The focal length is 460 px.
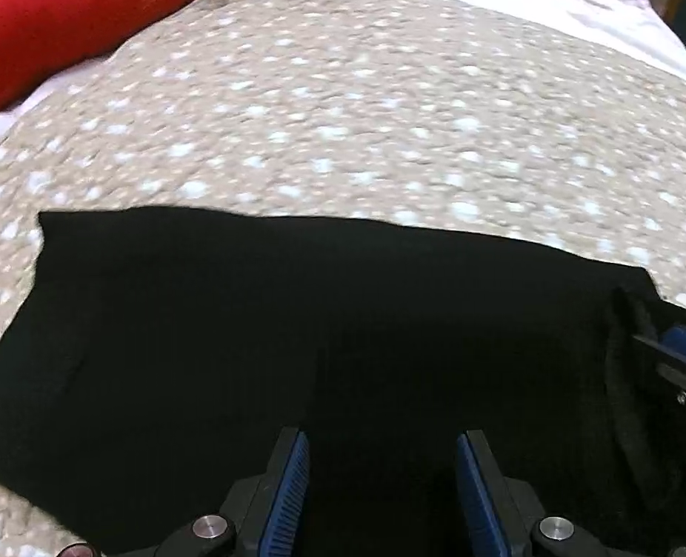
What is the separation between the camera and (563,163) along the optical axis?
0.929 feet

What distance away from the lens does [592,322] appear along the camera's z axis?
0.169 meters

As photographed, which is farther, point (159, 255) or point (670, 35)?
point (670, 35)

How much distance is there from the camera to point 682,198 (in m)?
0.283

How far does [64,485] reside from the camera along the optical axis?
0.122 metres

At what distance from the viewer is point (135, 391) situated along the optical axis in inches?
5.56

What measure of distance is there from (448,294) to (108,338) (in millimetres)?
130

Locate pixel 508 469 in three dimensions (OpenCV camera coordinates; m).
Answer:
(0.055, 0.063, 0.135)

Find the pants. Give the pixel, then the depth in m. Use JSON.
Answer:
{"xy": [296, 355], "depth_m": 0.155}

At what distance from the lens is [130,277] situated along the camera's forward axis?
6.54 inches

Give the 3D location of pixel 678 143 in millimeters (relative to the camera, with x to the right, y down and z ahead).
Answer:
(318, -144, 342)

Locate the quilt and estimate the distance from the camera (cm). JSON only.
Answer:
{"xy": [385, 101], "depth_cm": 30.8}

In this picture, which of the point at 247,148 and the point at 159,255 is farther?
the point at 247,148

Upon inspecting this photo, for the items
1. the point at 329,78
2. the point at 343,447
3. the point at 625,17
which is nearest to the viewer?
the point at 343,447

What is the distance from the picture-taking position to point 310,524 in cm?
12.3

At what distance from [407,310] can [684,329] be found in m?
0.124

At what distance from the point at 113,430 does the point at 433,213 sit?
0.180 m

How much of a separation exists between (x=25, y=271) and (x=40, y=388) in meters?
0.092

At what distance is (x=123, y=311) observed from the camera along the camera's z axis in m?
0.158
